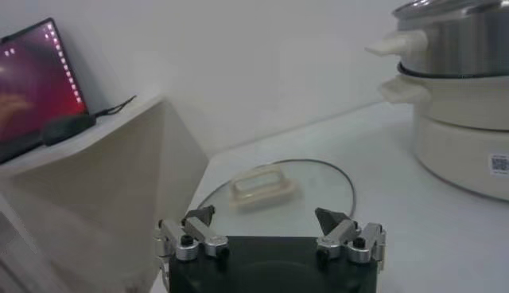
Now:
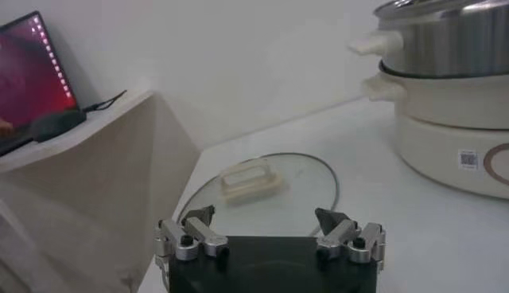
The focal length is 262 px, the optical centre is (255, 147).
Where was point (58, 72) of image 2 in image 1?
[69, 77]
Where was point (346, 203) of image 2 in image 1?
[363, 211]
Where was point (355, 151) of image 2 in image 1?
[371, 157]
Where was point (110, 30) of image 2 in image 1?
[121, 36]
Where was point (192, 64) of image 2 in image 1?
[203, 70]
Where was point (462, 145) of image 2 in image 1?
[493, 149]
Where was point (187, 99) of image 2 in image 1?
[196, 105]
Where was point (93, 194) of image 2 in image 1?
[100, 200]
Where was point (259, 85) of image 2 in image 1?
[270, 91]
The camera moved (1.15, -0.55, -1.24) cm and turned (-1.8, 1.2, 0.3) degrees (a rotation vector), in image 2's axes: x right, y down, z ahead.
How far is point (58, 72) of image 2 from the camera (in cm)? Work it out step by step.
Same point in image 1: (69, 77)
Lens distortion: small
Corrected for the turn = (69, 77) rotated by (1.8, -1.2, -0.3) degrees = (58, 68)
Shift in y = 68 - 72 = -4 px, too small to triangulate
Estimated depth ≈ 61.5 cm
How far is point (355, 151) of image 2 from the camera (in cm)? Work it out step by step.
Same point in image 1: (371, 157)
Lens distortion: small
Corrected for the turn = (371, 157) rotated by (1.8, -1.2, -0.3) degrees = (364, 148)
Shift in x = 364 - 355 = 9 px, too small to triangulate
Estimated depth ≈ 46.7 cm
